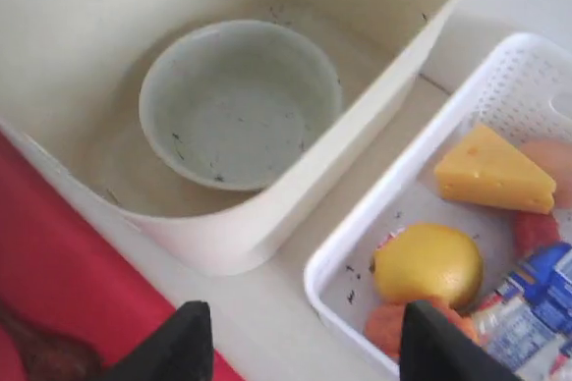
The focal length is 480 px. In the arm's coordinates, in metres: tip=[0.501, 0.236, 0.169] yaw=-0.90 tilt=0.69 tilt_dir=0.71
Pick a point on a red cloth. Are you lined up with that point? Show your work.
Red cloth: at (58, 274)
Going straight down, the gripper lands at: (308, 355)
Gap right in the image ≈ -0.161 m
Gap up in the image ≈ 0.048 m
Image right, in the arm's axes = (cos(yaw), sin(yaw)) = (cos(-0.90), sin(-0.90)) = (0.622, -0.783)
Image up, in the arm's axes = (-sin(yaw), cos(yaw)) = (0.783, 0.622)
Move = gap right · image right + gap up · image up = -0.161 · (0.622, -0.783) + 0.048 · (0.783, 0.622) = (-0.063, 0.156) m
Goal = tip + move = (0.501, 0.236) + (-0.063, 0.156) = (0.438, 0.392) m
Distance to move = √((-0.063)² + 0.156²) = 0.168 m
Lined up (within 0.02 m)? 0.168 ≥ 0.02, so no
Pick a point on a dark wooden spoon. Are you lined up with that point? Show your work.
Dark wooden spoon: at (58, 362)
Going straight down, the gripper lands at: (308, 355)
Gap right in the image ≈ -0.148 m
Gap up in the image ≈ -0.005 m
Image right, in the arm's axes = (cos(yaw), sin(yaw)) = (cos(-0.90), sin(-0.90)) = (0.622, -0.783)
Image up, in the arm's axes = (-sin(yaw), cos(yaw)) = (0.783, 0.622)
Move = gap right · image right + gap up · image up = -0.148 · (0.622, -0.783) + (-0.005) · (0.783, 0.622) = (-0.096, 0.113) m
Goal = tip + move = (0.501, 0.236) + (-0.096, 0.113) = (0.405, 0.349) m
Distance to move = √((-0.096)² + 0.113²) = 0.148 m
Lined up (within 0.02 m)? 0.148 ≥ 0.02, so no
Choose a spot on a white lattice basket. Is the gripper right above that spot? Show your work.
White lattice basket: at (530, 90)
Going straight down, the gripper lands at: (308, 355)
Gap right in the image ≈ 0.143 m
Gap up in the image ≈ 0.165 m
Image right, in the arm's axes = (cos(yaw), sin(yaw)) = (cos(-0.90), sin(-0.90)) = (0.622, -0.783)
Image up, in the arm's axes = (-sin(yaw), cos(yaw)) = (0.783, 0.622)
Move = gap right · image right + gap up · image up = 0.143 · (0.622, -0.783) + 0.165 · (0.783, 0.622) = (0.218, -0.009) m
Goal = tip + move = (0.501, 0.236) + (0.218, -0.009) = (0.719, 0.227) m
Distance to move = √(0.218² + (-0.009)²) = 0.218 m
Lined up (within 0.02 m)? 0.218 ≥ 0.02, so no
